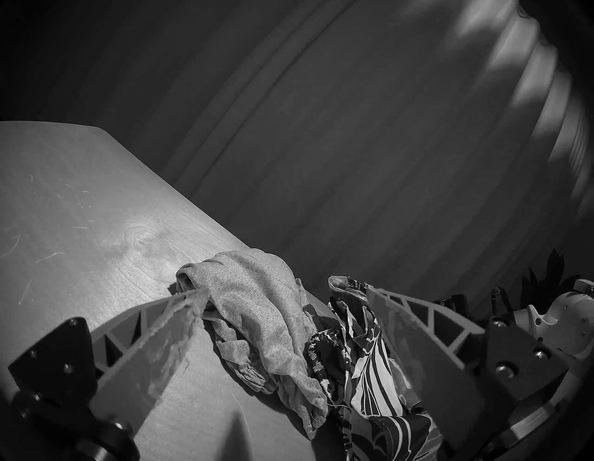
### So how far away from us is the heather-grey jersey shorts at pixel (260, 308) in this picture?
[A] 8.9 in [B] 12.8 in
[A] 8.9 in

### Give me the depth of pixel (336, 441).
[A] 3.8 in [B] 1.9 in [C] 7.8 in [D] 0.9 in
[C] 7.8 in

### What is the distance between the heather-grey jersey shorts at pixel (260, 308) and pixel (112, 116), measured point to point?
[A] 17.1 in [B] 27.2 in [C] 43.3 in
[C] 43.3 in

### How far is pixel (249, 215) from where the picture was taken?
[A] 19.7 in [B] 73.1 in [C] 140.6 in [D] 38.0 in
[D] 38.0 in

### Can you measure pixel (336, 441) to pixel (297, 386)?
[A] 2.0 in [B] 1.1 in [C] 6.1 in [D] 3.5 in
[D] 3.5 in

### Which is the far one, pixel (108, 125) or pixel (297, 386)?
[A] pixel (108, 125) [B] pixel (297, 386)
[A] pixel (108, 125)

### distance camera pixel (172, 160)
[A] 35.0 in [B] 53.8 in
[A] 35.0 in

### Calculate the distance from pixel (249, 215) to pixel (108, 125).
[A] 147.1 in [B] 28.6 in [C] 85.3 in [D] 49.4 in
[B] 28.6 in

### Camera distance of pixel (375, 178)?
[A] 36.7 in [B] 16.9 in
[A] 36.7 in

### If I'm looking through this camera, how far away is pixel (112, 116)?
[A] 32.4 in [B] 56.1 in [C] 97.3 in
[A] 32.4 in

